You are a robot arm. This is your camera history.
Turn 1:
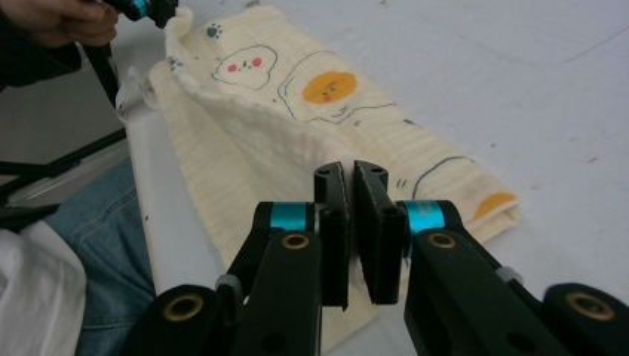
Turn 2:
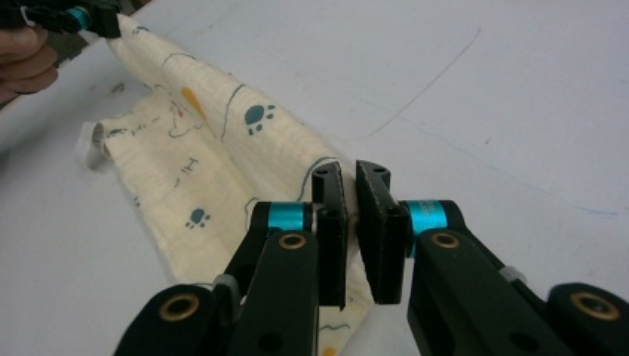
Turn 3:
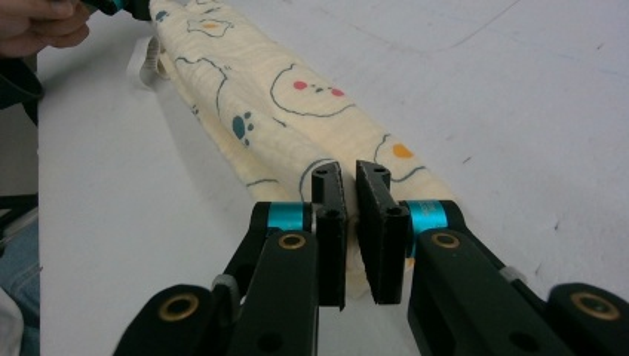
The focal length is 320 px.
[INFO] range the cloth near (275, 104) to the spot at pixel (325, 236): 13 cm
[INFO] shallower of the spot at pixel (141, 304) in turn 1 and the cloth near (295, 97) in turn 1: the cloth near (295, 97) in turn 1
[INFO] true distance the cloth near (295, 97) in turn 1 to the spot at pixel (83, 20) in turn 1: 22 cm
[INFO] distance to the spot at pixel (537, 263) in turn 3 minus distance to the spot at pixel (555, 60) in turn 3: -4 cm
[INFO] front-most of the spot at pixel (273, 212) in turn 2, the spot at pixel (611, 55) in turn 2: the spot at pixel (273, 212) in turn 2
